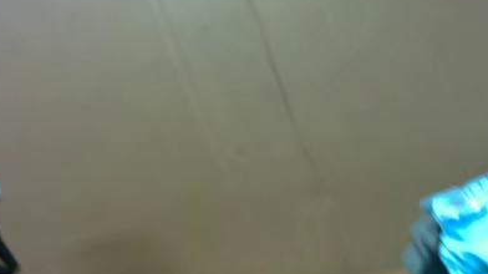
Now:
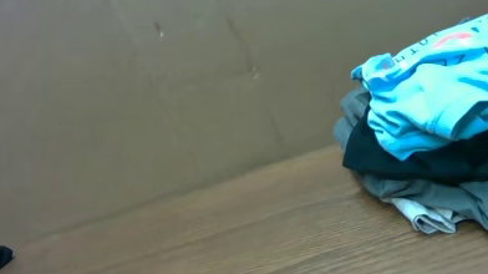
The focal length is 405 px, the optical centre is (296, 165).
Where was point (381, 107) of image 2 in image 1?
[454, 245]
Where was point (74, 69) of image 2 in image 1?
[166, 188]
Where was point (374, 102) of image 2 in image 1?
[446, 238]
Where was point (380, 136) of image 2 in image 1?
[453, 273]
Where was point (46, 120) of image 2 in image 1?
[136, 231]
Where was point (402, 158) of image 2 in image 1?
out of view
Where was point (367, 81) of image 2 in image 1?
[438, 217]
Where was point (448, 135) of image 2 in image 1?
out of view
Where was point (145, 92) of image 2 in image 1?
[225, 211]
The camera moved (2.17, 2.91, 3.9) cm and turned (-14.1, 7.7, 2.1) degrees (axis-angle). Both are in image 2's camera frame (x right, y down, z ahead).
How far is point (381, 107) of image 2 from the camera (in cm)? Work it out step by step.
Same point in image 1: (454, 245)
Lens distortion: small
With the camera's turn undone = (454, 245) rotated by (14.1, -7.7, -2.1) degrees = (393, 138)
Disparity in y = 138 - 107 = 31 px
Pixels from centre = 138 - 165 = -27 px
Depth = (focal length * move down - pixels from centre * move ahead) / disparity = (405 * 2.91 - (-27) * 3.9) / 31 = (1178.55 - (-105.3)) / 31 = 1283.85 / 31 = 41.4 cm
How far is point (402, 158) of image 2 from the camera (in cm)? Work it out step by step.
Same point in image 1: out of view, so can't triangulate
Depth by eye ~ 38.0 cm
